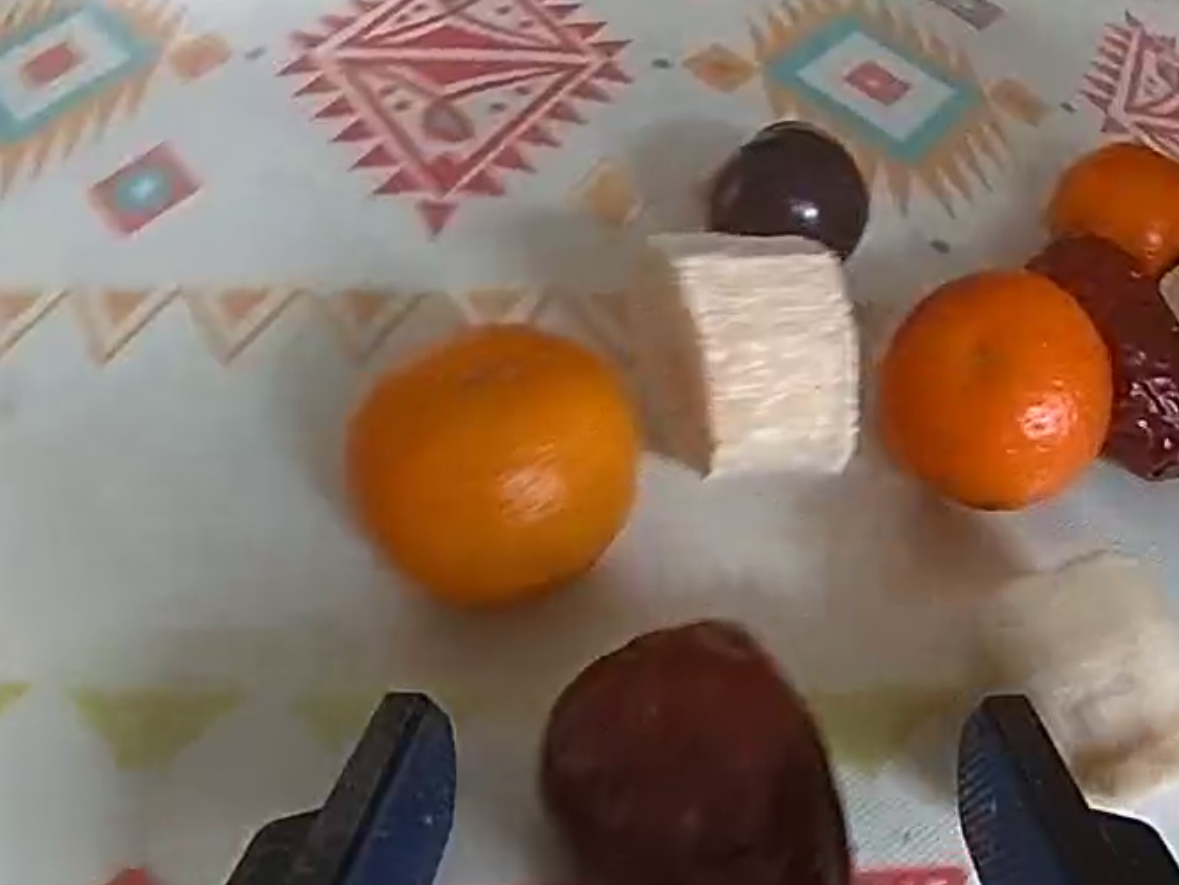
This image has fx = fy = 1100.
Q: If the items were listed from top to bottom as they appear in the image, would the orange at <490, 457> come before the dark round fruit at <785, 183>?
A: no
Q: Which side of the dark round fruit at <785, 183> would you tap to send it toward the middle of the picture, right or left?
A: right
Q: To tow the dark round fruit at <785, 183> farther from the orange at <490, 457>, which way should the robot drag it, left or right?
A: right
